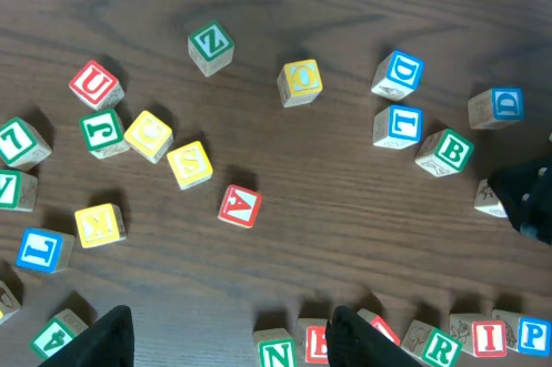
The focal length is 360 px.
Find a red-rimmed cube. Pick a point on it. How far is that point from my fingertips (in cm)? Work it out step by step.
Where the fingertips would meet: at (224, 327), depth ≈ 9.5 cm
Red-rimmed cube: at (239, 205), depth ≈ 29.8 cm
Forward = object depth - fingertip depth = 29.8 - 9.5 = 20.3 cm
Right of the fingertips ≈ 1.0 cm
Down from the fingertips ≈ -2.9 cm
Straight-line distance = √(forward² + right² + down²) = √(20.3² + 1.0² + (-2.9)²) = 20.5 cm
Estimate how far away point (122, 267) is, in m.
0.315
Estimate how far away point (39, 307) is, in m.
0.306
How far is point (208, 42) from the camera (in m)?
0.309
